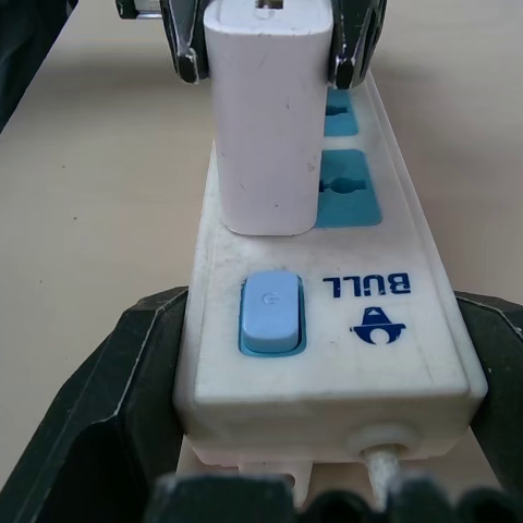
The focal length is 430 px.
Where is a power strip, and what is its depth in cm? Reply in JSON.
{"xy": [384, 371], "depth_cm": 7.5}
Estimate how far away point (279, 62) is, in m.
0.073
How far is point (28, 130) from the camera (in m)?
0.201
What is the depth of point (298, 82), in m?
0.076
